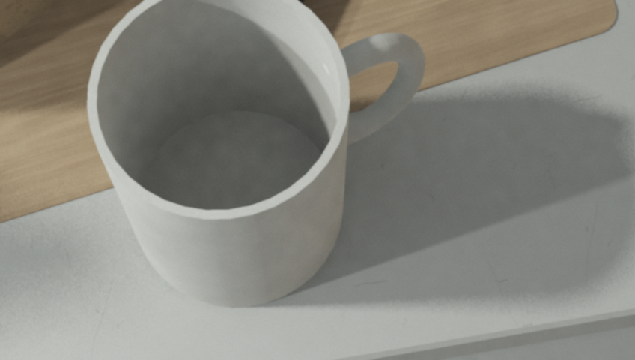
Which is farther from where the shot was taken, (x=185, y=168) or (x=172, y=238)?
(x=185, y=168)

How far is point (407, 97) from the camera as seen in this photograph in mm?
486

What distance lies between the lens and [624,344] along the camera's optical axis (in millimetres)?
1275

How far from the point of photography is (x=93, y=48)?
0.54 m

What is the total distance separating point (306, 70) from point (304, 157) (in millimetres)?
66

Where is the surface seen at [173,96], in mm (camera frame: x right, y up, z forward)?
(-55, 32, 497)

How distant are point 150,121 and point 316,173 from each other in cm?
11.2

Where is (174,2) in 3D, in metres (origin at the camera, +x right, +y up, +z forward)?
(-0.048, 0.059, 0.434)

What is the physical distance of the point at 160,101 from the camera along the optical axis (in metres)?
0.49

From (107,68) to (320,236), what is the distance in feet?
0.34

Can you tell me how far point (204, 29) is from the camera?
0.46 meters

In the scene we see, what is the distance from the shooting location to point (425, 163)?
1.733ft

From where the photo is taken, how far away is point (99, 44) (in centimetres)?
54.5

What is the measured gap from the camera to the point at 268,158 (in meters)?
0.52

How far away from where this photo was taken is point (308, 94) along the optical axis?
48.3cm

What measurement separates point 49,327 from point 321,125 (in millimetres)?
133

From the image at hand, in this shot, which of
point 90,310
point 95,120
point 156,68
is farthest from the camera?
point 90,310

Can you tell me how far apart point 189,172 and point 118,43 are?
10.4 centimetres

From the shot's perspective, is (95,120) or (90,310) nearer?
(95,120)

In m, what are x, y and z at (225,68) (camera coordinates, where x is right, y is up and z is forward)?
(-0.035, 0.042, 0.491)

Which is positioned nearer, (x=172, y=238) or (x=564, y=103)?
(x=172, y=238)

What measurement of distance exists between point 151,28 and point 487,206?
0.532ft

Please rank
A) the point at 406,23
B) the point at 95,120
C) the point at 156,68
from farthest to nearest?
the point at 406,23 > the point at 156,68 > the point at 95,120
